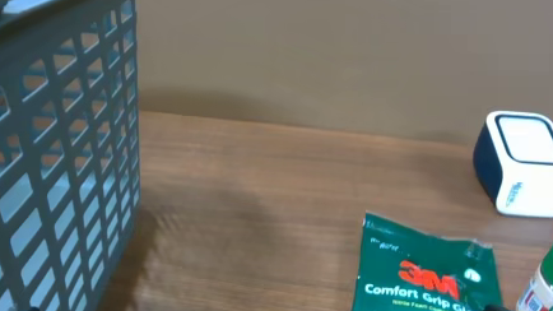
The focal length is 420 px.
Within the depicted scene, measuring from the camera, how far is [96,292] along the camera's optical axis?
34.9cm

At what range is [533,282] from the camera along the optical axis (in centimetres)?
35.8

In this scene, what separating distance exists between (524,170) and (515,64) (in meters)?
0.18

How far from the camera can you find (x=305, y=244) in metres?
0.45

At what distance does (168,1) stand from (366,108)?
335 millimetres

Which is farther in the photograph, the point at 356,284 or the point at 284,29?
the point at 284,29

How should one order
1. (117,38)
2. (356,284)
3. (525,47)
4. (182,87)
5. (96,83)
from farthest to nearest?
(182,87)
(525,47)
(356,284)
(117,38)
(96,83)

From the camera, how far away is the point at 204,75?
0.66 metres

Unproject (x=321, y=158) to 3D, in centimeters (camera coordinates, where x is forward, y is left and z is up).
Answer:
(60.3, -6.5, -0.5)

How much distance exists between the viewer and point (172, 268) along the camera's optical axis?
40.9cm

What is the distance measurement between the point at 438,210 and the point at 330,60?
26.5 cm

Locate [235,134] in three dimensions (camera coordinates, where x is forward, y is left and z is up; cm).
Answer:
(65.3, 6.6, 3.2)

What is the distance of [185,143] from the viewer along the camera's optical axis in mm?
621

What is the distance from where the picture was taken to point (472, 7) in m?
0.56

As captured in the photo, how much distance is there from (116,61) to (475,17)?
477 mm

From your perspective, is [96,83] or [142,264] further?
[142,264]

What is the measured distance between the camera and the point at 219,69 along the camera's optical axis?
65.2 cm

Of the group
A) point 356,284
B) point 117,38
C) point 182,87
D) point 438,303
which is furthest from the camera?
point 182,87

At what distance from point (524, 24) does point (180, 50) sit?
19.04 inches

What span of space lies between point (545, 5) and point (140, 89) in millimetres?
594

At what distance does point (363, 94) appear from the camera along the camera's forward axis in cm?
64.6

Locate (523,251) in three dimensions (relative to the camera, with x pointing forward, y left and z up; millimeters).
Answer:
(460, -275, -108)

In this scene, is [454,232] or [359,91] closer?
[454,232]
